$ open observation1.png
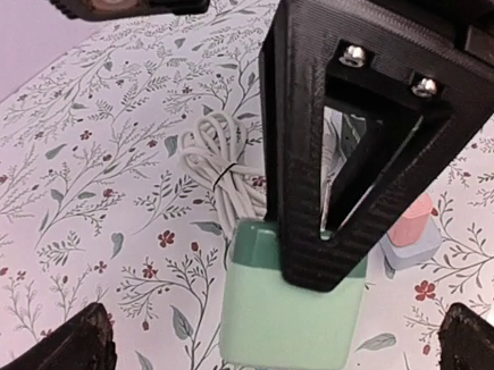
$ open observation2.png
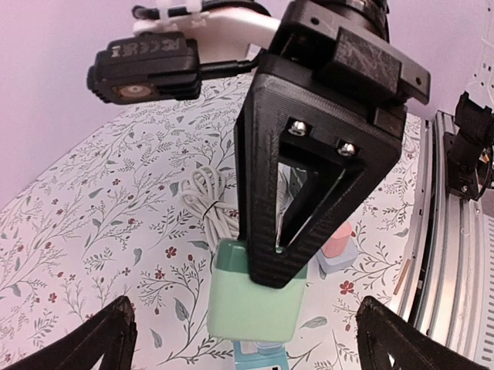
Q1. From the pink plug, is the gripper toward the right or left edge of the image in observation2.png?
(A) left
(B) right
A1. (A)

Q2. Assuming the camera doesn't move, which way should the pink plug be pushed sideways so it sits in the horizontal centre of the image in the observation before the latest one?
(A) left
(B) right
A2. (A)

